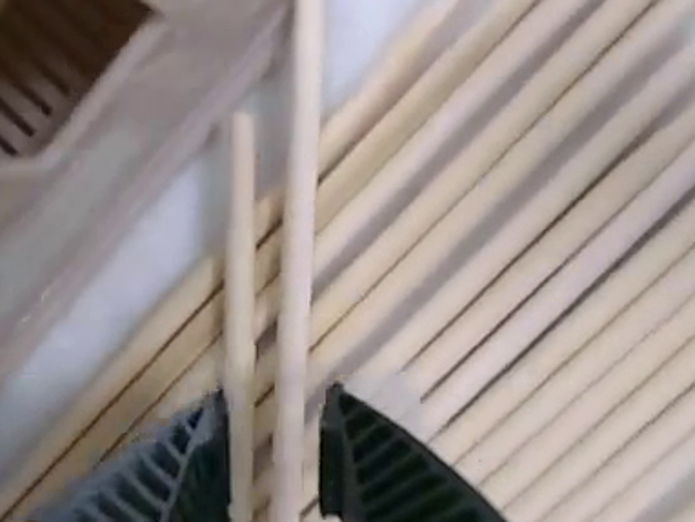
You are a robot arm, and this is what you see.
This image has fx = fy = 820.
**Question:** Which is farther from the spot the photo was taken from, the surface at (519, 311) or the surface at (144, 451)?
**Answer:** the surface at (519, 311)

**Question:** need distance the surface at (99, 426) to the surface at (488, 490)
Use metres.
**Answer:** 0.08 m

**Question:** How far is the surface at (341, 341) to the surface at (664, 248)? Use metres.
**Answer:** 0.06 m

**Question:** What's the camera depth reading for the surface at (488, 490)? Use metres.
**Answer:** 0.16 m

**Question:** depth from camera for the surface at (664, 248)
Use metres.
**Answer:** 0.15 m

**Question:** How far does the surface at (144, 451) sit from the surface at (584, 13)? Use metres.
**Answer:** 0.10 m

